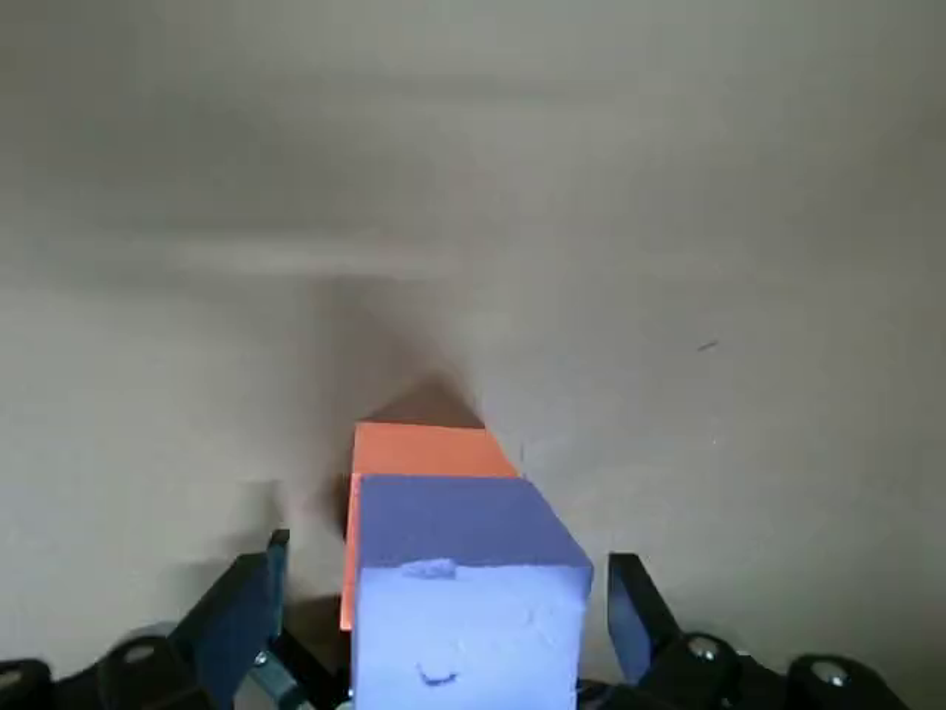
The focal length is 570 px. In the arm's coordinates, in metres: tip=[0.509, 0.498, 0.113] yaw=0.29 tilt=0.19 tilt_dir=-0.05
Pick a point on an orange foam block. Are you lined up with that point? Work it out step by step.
Orange foam block: at (392, 450)
Going straight down, the gripper lands at: (443, 558)
Offset right in the picture ≈ -0.011 m
Offset up in the picture ≈ 0.008 m
Picture right, in the arm's axes = (cos(yaw), sin(yaw)) = (cos(0.29), sin(0.29)) = (0.958, 0.286)
Picture up, in the arm's axes = (-sin(yaw), cos(yaw)) = (-0.286, 0.958)
Move = offset right × picture right + offset up × picture up = -0.011 × (0.958, 0.286) + 0.008 × (-0.286, 0.958) = (-0.013, 0.005) m
Goal = tip + move = (0.509, 0.498) + (-0.013, 0.005) = (0.496, 0.503) m
Distance to move = √((-0.013)² + 0.005²) = 0.014 m
Lined up (within 0.02 m)? 0.014 < 0.02, so yes
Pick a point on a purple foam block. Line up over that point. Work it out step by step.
Purple foam block: at (475, 580)
Going straight down, the gripper lands at: (443, 558)
Offset right in the picture ≈ 0.005 m
Offset up in the picture ≈ 0.007 m (as if seen from straight overhead; perspective puts the point's pixel below the landing spot)
Picture right, in the arm's axes = (cos(yaw), sin(yaw)) = (cos(0.29), sin(0.29)) = (0.958, 0.286)
Picture up, in the arm's axes = (-sin(yaw), cos(yaw)) = (-0.286, 0.958)
Move = offset right × picture right + offset up × picture up = 0.005 × (0.958, 0.286) + 0.007 × (-0.286, 0.958) = (0.003, 0.008) m
Goal = tip + move = (0.509, 0.498) + (0.003, 0.008) = (0.512, 0.506) m
Distance to move = √(0.003² + 0.008²) = 0.009 m
Lined up already (within 0.02 m)? 0.009 < 0.02, so yes
